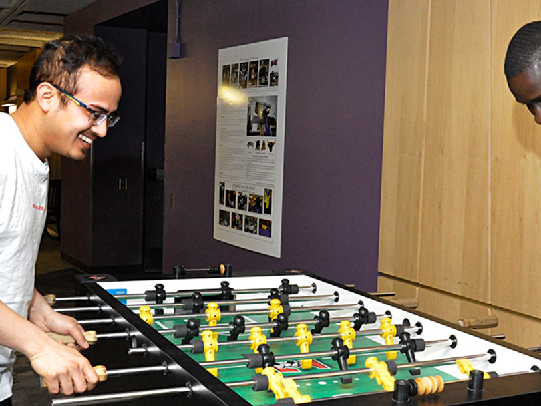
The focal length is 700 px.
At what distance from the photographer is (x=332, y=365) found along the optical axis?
1.87 meters

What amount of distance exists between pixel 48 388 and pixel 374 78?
2.50 metres

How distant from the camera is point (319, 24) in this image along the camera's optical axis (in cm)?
396

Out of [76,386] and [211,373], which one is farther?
[211,373]

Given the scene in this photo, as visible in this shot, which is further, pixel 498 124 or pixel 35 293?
pixel 498 124

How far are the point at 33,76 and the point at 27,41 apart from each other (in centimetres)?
945

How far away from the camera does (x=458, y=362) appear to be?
1.64 meters

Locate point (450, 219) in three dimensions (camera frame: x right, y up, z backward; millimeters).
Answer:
(766, -72, -2940)

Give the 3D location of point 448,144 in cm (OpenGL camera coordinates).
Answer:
(76, 25, -294)

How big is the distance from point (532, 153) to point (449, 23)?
723 mm

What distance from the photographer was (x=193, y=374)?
143 cm

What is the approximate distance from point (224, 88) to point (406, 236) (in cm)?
222

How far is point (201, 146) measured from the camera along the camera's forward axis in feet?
17.7

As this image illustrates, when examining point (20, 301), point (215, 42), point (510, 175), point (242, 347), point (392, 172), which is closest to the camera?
point (20, 301)

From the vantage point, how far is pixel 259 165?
4.55m

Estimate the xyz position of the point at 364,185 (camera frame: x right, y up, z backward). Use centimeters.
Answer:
(48, 9, -357)

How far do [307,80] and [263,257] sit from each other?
3.90 feet

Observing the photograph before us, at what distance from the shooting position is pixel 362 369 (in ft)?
5.34

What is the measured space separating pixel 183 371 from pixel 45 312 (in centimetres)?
54

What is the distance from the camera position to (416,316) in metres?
2.06

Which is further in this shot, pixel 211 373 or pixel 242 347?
pixel 242 347

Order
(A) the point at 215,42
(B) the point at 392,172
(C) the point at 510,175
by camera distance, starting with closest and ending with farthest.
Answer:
(C) the point at 510,175
(B) the point at 392,172
(A) the point at 215,42

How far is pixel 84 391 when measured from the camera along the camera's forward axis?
1.38 metres
